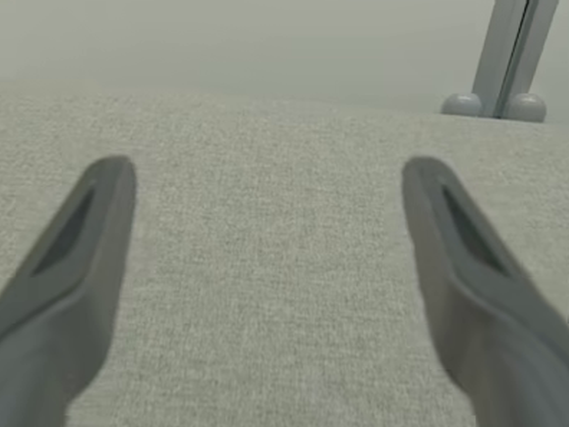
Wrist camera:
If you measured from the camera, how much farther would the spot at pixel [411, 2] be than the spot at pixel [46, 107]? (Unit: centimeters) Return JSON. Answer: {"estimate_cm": 26.5}
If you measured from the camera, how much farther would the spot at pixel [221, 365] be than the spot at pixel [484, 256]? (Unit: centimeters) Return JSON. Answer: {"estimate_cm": 16.4}
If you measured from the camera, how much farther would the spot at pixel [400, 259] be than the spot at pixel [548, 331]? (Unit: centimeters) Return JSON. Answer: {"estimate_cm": 22.6}
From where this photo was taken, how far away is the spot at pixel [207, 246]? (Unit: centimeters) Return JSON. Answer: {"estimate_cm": 30.0}
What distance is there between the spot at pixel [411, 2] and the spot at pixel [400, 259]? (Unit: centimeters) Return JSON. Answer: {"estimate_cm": 43.5}
